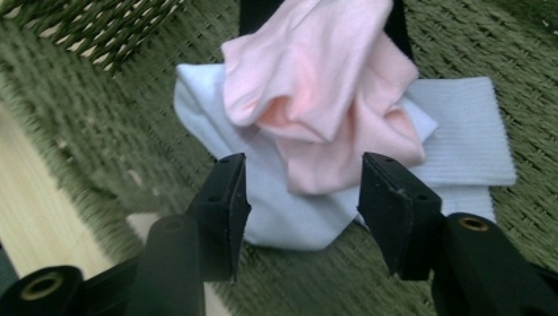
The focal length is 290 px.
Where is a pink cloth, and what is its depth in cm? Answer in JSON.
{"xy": [320, 74], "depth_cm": 14.5}
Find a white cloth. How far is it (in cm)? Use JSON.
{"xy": [295, 221], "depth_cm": 18.6}
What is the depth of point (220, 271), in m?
0.076
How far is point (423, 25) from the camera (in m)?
0.199
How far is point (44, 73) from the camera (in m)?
0.151
